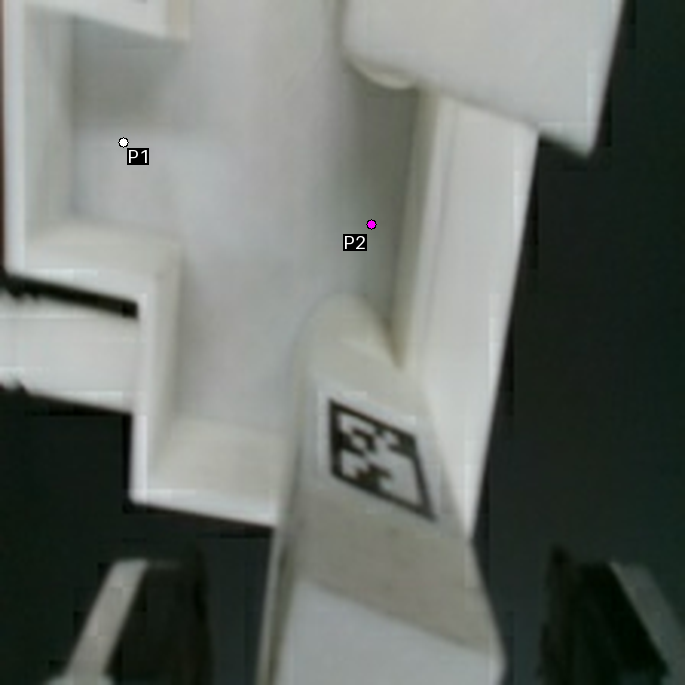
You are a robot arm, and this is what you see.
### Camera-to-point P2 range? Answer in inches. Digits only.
5.7

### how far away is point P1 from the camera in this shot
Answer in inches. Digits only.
5.4

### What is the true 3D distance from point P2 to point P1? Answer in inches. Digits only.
2.8

